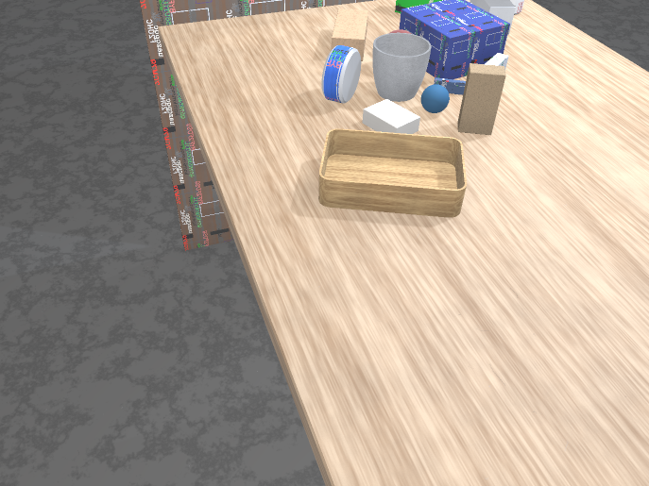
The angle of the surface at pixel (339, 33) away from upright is 89 degrees.
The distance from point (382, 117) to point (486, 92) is 15 centimetres.
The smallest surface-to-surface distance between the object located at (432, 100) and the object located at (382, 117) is 4 centimetres.
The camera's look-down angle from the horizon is 42 degrees.
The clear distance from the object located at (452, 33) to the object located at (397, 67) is 4 centimetres.
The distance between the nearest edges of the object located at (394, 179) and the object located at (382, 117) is 4 centimetres.
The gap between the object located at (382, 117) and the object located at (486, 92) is 6 centimetres.
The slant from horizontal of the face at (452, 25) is 0 degrees.
